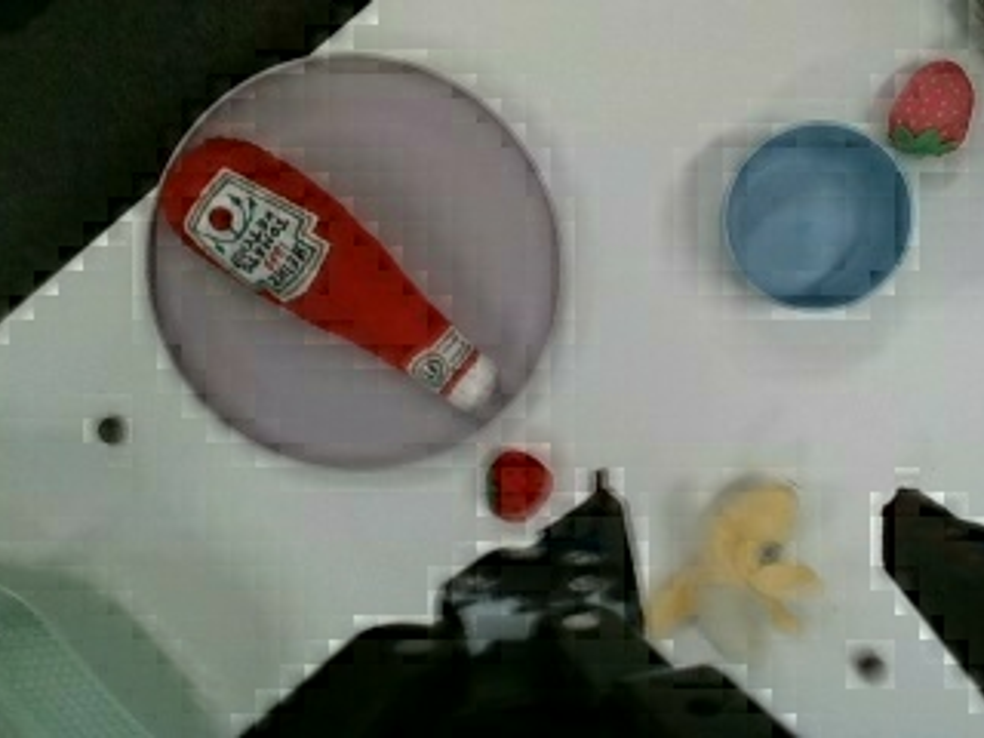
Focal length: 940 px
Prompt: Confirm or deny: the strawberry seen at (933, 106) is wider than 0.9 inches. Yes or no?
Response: Yes

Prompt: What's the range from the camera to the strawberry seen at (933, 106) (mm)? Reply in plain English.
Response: The strawberry seen at (933, 106) appears at a camera distance of 564 millimetres.

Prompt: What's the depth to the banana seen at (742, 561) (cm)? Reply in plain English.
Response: In this image, the depth of the banana seen at (742, 561) is roughly 59.5 centimetres.

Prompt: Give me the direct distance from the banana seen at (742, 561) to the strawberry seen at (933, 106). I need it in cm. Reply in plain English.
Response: The actual distance between the banana seen at (742, 561) and the strawberry seen at (933, 106) is close to 29.9 centimetres.

